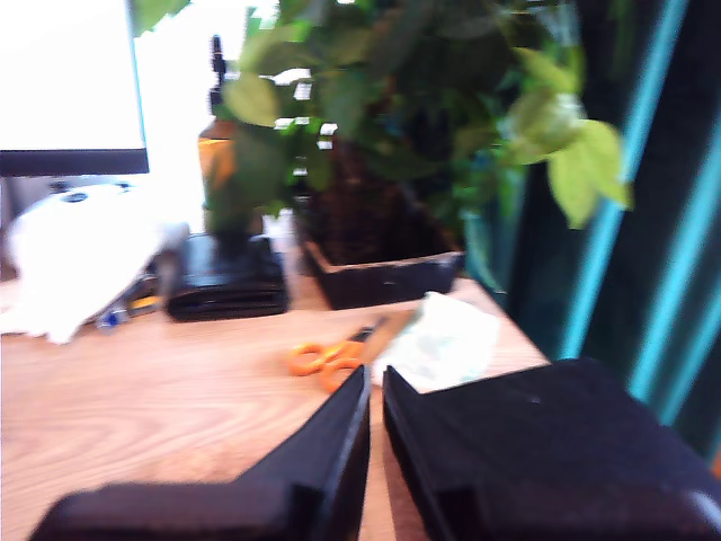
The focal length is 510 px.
How wide must the gripper open to fit around the black wallet seen at (229, 276)? Use millimeters.
Answer:
About 88 millimetres
Not the pixel distance, the real one: how far is the plant pot seen at (364, 284) from the black wallet seen at (229, 276)? Use millimeters.
Answer:
About 110 millimetres
